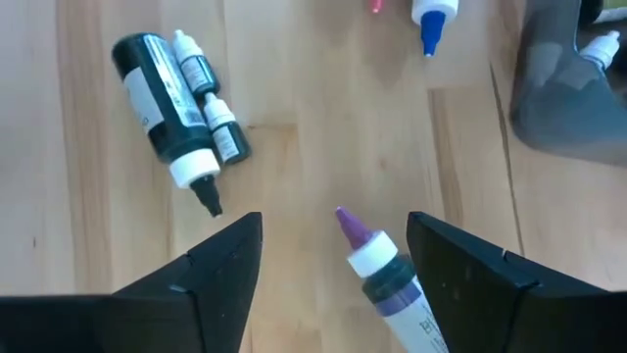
How far away does point column 346, row 20 sit from the point where this was shot? Use a full sentence.
The camera is separated from point column 346, row 20 by 220 millimeters.

Need depth of point column 428, row 156 from the camera. Use a full sentence.
The z-distance from the camera to point column 428, row 156 is 208 millimeters.

Find the distance between point column 479, row 104 and the camera. Use a full sentence.
The photo places point column 479, row 104 at a depth of 210 millimeters.

What's the length of the vector from point column 52, row 19 to point column 337, row 226? Use a full sentence.
The Euclidean distance from point column 52, row 19 to point column 337, row 226 measures 254 millimeters.

Tell me whether point column 225, row 135 is closer to the camera than point column 52, row 19.
yes

